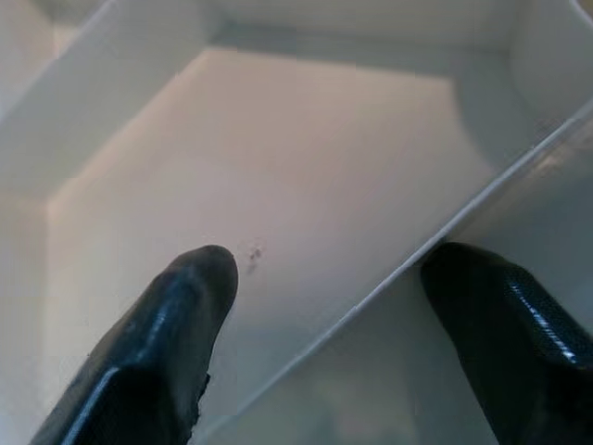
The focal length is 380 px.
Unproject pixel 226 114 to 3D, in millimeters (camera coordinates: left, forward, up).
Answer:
(28, 143, 41)

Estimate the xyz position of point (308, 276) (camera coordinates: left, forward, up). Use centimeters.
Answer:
(-0.2, 10.9, -1.6)

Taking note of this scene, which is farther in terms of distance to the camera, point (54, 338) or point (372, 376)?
point (54, 338)

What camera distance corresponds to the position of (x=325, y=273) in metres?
0.11

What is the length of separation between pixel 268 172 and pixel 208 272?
5.2 centimetres

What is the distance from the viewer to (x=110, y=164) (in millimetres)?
159

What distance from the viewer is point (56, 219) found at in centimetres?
16.2

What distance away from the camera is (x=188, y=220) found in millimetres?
133

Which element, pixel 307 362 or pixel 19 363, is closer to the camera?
pixel 307 362

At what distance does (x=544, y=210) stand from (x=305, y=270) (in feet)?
0.21

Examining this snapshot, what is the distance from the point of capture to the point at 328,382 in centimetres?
9.5

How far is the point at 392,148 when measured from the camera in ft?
0.37

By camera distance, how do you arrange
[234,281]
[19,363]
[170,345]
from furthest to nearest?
1. [19,363]
2. [234,281]
3. [170,345]

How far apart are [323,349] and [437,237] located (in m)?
0.04

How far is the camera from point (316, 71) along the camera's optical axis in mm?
130

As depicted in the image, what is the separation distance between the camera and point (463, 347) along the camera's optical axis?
83 mm

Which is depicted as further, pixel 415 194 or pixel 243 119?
pixel 243 119

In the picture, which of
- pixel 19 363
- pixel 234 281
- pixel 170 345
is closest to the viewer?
pixel 170 345

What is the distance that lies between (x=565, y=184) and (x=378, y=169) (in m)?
0.05

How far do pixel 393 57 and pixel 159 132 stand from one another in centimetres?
9.5

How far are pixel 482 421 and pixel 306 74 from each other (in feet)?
0.38

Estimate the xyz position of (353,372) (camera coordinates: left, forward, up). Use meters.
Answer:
(-0.013, 0.094, -0.038)

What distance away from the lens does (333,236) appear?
0.11m
